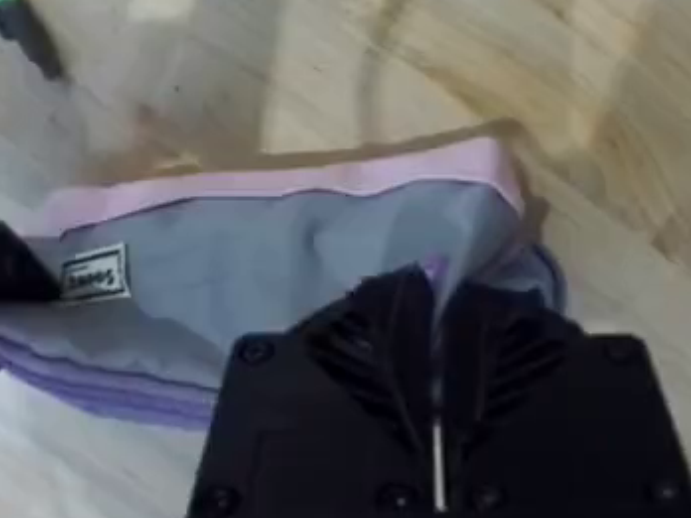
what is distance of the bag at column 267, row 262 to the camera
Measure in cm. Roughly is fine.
Close to 26 centimetres.

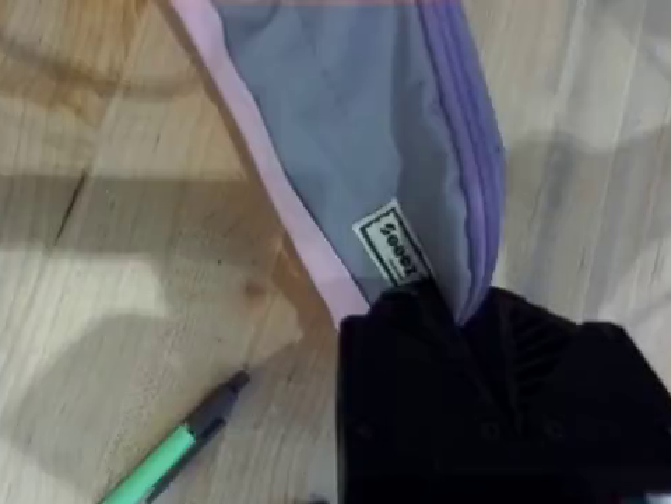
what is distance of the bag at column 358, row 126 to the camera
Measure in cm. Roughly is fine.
Close to 18 centimetres.

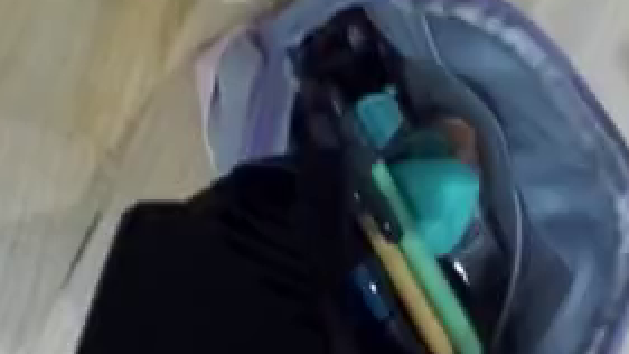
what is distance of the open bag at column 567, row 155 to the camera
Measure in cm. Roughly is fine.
Close to 27 centimetres.

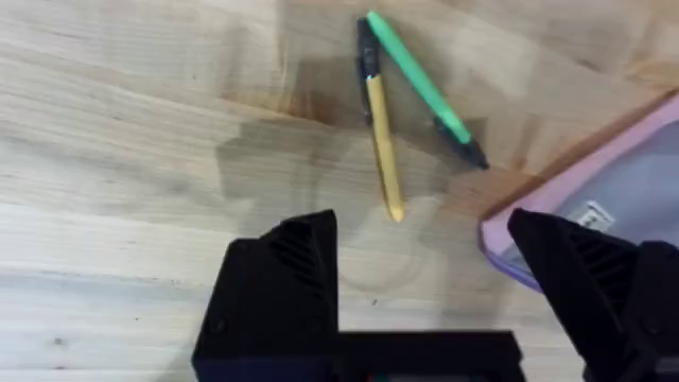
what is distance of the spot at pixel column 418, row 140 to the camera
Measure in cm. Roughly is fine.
Close to 28 centimetres.

